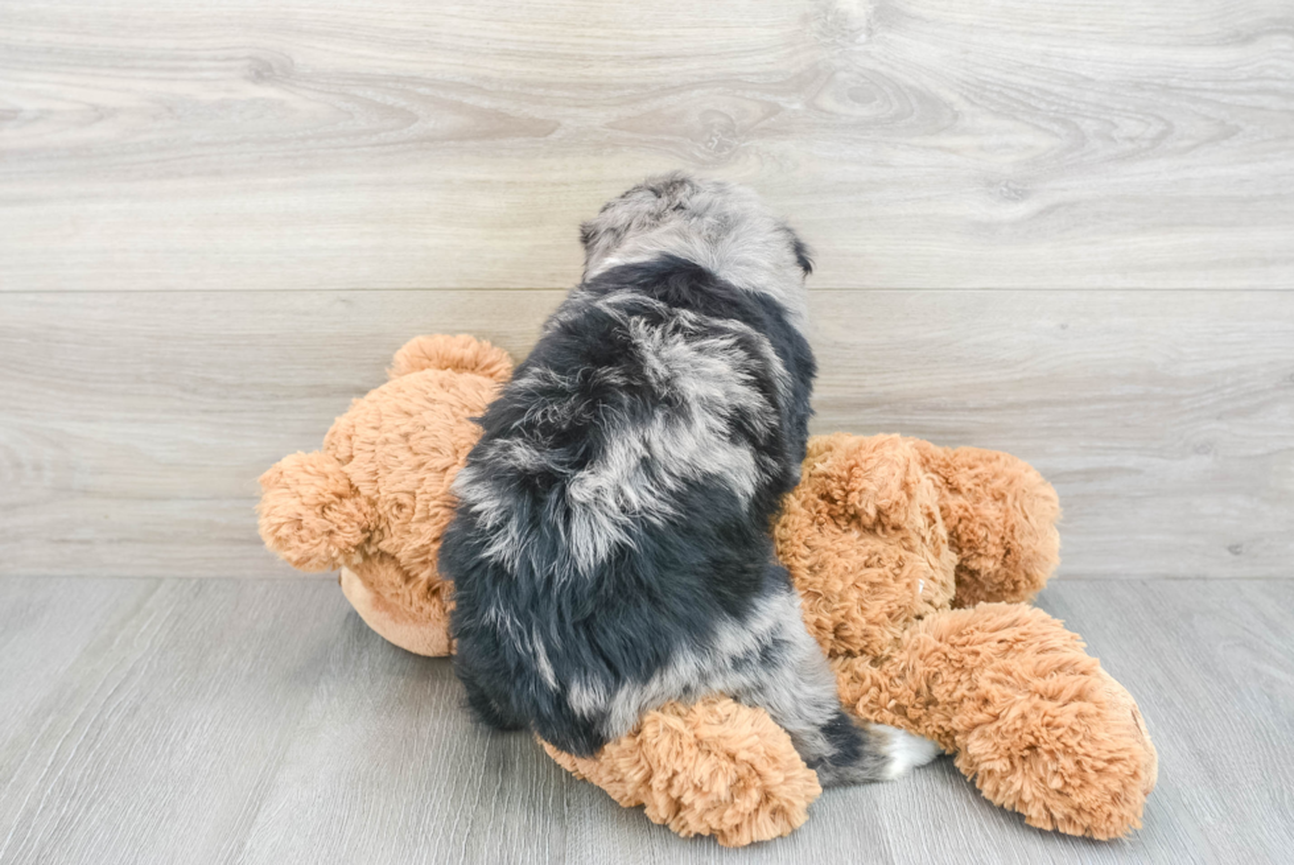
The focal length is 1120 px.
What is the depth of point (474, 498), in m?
0.493
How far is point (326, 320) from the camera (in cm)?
69.6
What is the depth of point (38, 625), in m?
0.705
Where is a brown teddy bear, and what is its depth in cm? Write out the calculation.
Pixel: (860, 588)
Endpoints: (266, 476), (1137, 713)
Size in pixels = sqrt((1137 - 266)**2 + (713 - 476)**2) = 903 px
Actual size ~ 45.4 cm
Distance from the camera = focal length * actual size / size in pixels = 1120 * 45.4 / 903 = 56.3 cm
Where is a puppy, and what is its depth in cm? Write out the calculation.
Pixel: (651, 491)
Endpoints: (630, 729), (672, 174)
Size in pixels = sqrt((672 - 630)**2 + (729 - 174)**2) = 557 px
Actual size ~ 24.7 cm
Distance from the camera = focal length * actual size / size in pixels = 1120 * 24.7 / 557 = 49.7 cm
